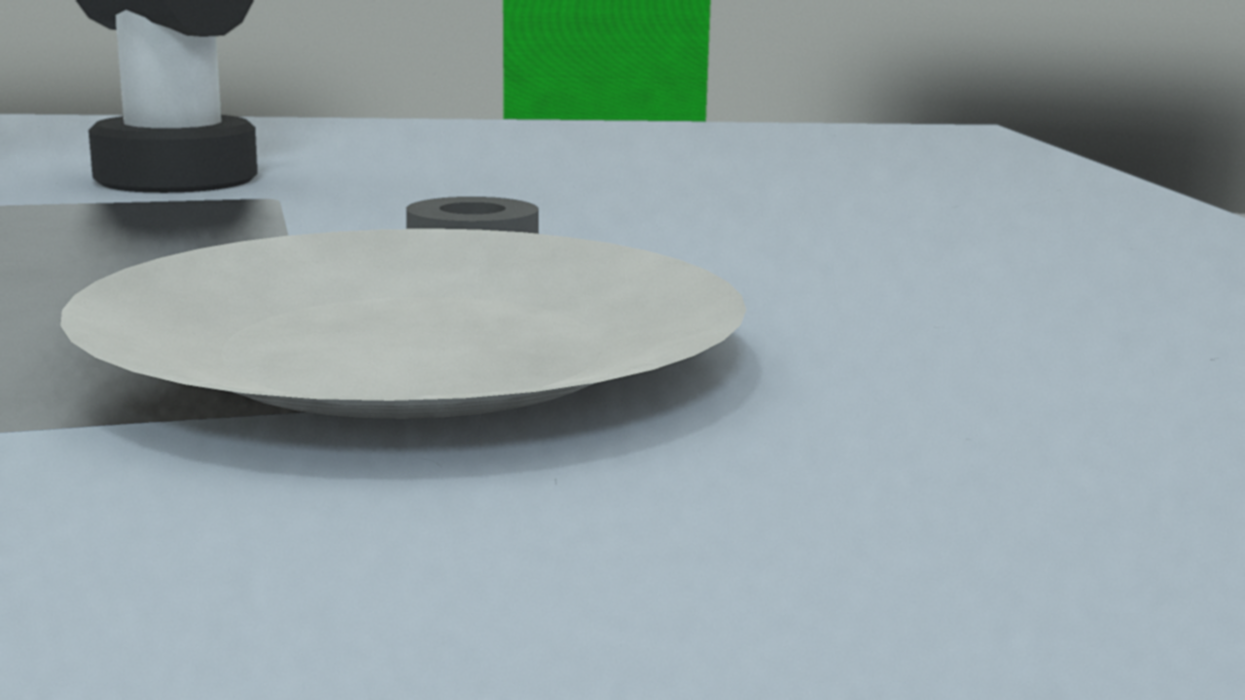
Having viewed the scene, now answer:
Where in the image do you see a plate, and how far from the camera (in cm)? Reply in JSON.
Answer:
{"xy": [404, 319], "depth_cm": 52.7}

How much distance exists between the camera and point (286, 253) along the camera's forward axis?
569mm

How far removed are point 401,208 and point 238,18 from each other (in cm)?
15.6

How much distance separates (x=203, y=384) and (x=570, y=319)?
0.174 metres

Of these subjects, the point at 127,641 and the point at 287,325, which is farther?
the point at 287,325

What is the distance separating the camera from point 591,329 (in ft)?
1.704

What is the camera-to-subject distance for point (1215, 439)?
1.408 ft

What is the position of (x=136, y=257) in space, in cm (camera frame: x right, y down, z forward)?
(-22.2, -4.2, 63.5)

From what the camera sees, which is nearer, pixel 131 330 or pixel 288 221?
pixel 131 330

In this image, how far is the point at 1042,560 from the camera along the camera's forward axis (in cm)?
34.2

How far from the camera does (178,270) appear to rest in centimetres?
53.2

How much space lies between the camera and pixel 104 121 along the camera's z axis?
0.819 meters

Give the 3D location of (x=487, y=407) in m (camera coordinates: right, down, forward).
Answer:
(-0.041, 0.018, 0.428)

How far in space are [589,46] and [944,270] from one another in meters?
3.111

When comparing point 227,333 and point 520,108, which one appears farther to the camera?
point 520,108

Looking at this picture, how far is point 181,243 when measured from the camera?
0.664 meters

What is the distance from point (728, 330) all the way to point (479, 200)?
261 mm

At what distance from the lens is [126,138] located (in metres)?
0.780
